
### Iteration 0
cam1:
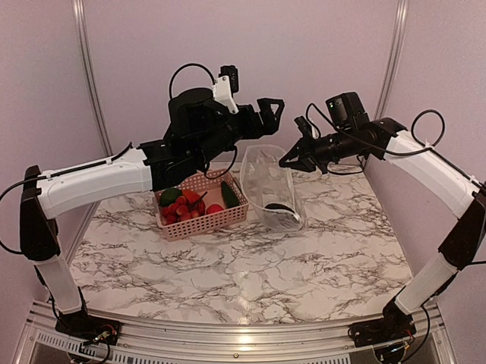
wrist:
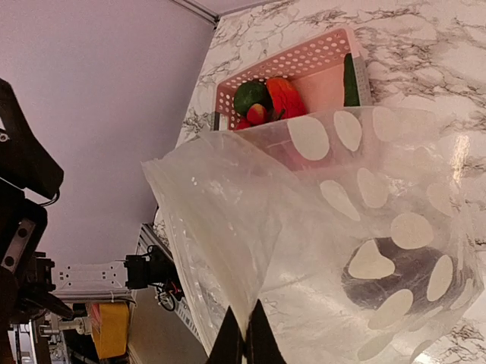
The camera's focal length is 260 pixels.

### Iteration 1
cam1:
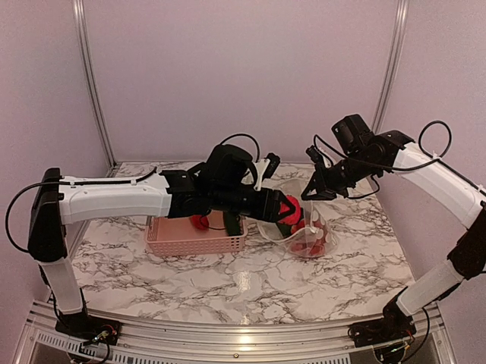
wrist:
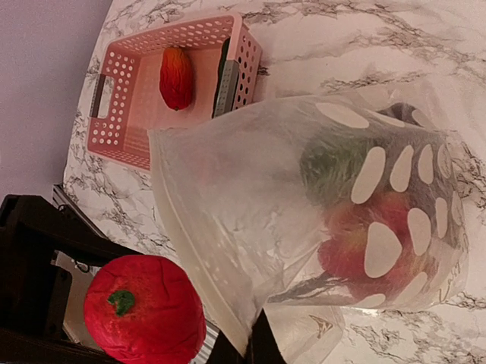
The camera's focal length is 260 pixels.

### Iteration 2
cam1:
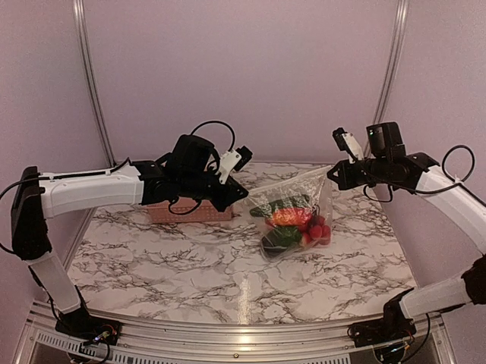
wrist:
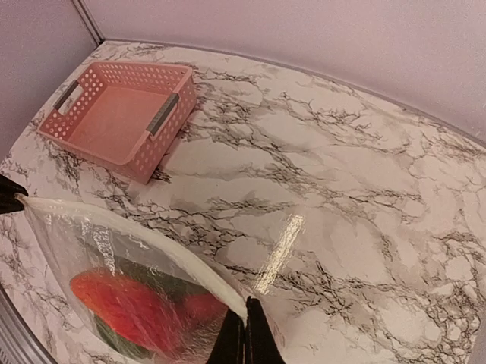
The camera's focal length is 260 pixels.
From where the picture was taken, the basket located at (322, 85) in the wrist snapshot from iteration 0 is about 16.4 inches away.
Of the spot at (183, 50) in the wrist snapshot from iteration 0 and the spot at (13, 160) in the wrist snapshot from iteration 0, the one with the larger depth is the spot at (183, 50) in the wrist snapshot from iteration 0.
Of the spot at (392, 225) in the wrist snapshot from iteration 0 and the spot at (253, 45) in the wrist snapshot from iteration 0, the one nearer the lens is the spot at (392, 225) in the wrist snapshot from iteration 0.
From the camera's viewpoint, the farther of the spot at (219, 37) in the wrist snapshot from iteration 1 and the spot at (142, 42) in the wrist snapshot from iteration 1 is the spot at (142, 42) in the wrist snapshot from iteration 1.
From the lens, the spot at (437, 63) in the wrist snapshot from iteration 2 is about 12.8 inches away.
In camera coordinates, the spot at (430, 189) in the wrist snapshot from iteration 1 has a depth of 8.7 inches.
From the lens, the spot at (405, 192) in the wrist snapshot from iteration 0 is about 9.0 inches away.
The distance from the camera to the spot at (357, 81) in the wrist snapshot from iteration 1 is 10.6 inches.
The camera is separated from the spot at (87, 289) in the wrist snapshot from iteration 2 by 6.8 inches.
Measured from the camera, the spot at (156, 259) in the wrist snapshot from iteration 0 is 27.7 inches away.
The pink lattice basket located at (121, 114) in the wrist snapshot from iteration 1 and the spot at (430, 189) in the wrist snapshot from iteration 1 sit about 19.9 inches from each other.
